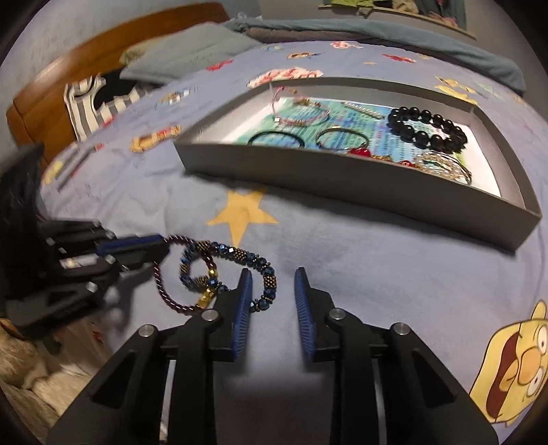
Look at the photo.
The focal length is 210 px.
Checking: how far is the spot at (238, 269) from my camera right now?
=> approx. 12.8 centimetres
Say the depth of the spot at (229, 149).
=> approx. 13.9 centimetres
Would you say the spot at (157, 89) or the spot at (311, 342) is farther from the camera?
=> the spot at (157, 89)
